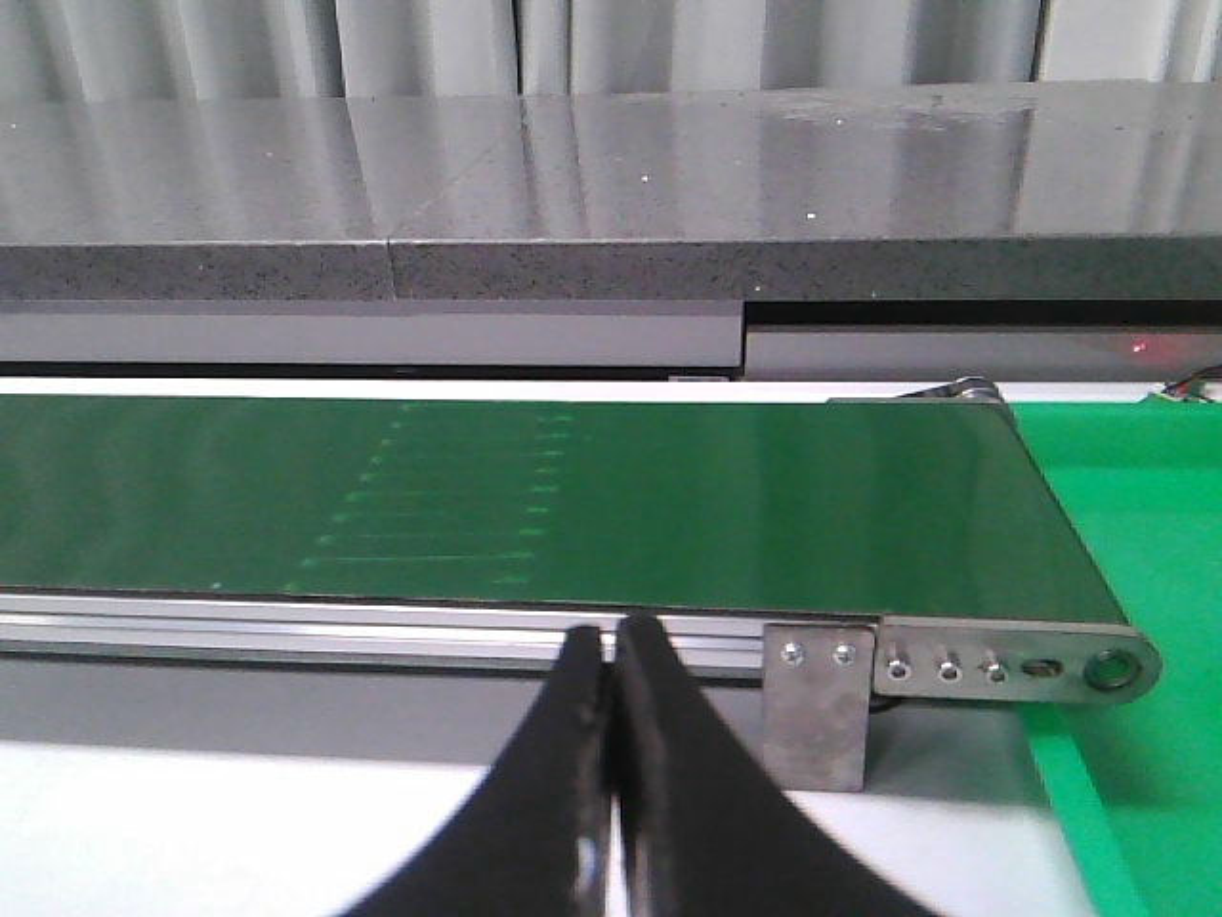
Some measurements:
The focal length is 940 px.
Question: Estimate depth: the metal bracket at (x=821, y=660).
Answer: 29.3 cm from the camera.

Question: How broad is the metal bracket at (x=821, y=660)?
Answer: About 3.2 cm, judging by the image.

